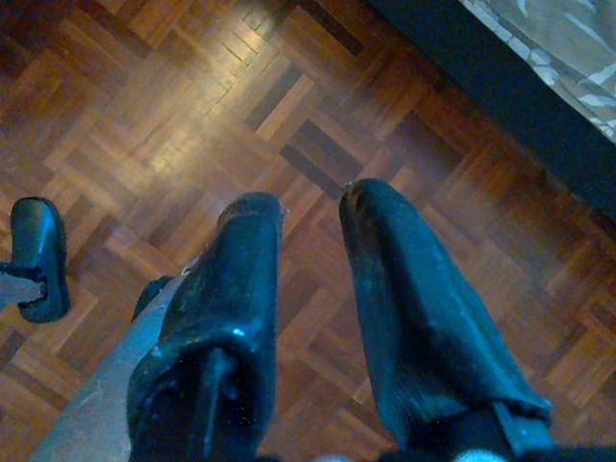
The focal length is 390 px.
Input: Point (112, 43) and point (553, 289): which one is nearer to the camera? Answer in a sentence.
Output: Point (112, 43) is closer.
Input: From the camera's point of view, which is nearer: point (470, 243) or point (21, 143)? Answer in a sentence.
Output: Point (21, 143) is closer to the camera.
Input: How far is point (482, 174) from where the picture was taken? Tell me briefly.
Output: Looks like 69.5 cm.
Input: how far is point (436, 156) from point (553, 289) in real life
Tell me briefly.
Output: Best guess: 35.7 cm.
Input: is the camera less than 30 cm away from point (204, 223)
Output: Nope.
